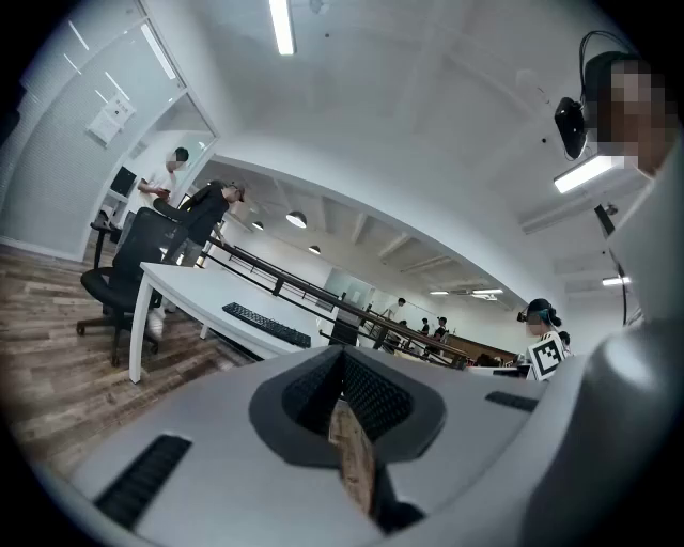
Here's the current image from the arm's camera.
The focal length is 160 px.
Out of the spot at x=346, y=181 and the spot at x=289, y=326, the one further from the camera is the spot at x=346, y=181.
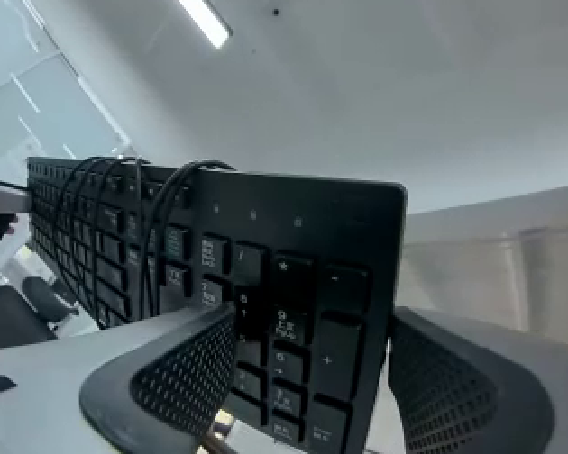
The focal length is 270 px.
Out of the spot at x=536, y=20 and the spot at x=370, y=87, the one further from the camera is the spot at x=370, y=87.
